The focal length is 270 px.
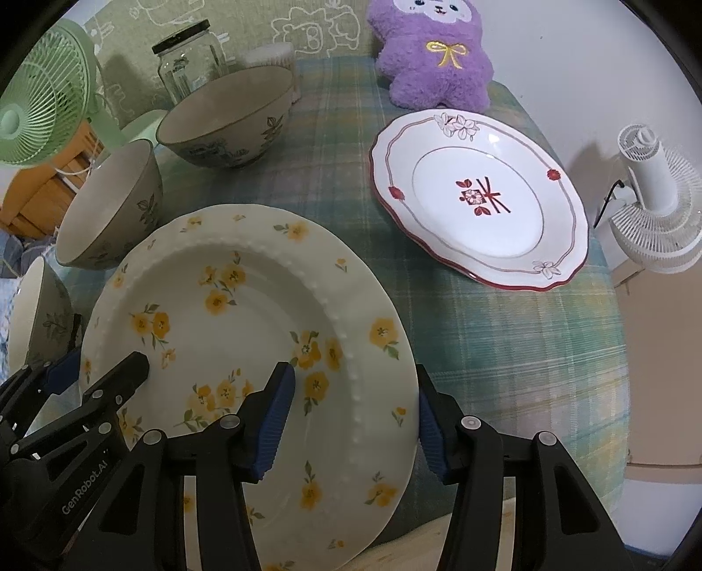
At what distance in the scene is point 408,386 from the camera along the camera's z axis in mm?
96

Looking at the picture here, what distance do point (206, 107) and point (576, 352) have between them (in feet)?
1.230

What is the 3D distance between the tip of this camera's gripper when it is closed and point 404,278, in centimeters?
7.1

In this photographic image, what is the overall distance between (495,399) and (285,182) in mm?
217

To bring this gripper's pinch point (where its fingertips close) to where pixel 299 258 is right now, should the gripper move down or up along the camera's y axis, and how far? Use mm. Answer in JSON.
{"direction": "up", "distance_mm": 55}

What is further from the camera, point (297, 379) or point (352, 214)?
point (352, 214)

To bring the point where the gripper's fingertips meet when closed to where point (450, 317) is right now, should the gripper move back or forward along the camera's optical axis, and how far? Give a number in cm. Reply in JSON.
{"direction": "forward", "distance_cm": 2.7}

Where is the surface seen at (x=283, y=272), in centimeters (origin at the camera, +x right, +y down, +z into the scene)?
(-2.9, -1.3, 11.9)

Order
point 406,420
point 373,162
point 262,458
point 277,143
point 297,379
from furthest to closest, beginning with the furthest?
point 277,143, point 373,162, point 297,379, point 406,420, point 262,458

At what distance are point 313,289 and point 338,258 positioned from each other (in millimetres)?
17

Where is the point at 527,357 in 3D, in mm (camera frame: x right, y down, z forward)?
(114, 36, 144)

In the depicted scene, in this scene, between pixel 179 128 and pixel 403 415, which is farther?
pixel 179 128

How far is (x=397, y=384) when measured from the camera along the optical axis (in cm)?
9.7

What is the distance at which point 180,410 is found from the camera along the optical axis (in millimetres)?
123

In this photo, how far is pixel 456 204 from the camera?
0.178 metres

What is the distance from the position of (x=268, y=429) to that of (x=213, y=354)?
7.4cm

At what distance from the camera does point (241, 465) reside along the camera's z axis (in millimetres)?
61

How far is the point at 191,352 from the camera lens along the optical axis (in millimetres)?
134

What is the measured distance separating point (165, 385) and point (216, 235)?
0.093 meters

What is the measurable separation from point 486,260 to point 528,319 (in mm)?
53

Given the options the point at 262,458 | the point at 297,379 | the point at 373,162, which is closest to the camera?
the point at 262,458

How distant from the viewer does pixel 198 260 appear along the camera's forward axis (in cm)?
13.0

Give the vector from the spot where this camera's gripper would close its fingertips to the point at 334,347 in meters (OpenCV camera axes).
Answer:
(-0.007, -0.018, -0.021)

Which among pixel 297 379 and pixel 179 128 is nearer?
pixel 297 379

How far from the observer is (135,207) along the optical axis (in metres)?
0.135

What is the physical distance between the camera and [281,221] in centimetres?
12.6

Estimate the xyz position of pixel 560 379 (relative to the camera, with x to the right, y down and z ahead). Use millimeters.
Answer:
(143, 53, 136)
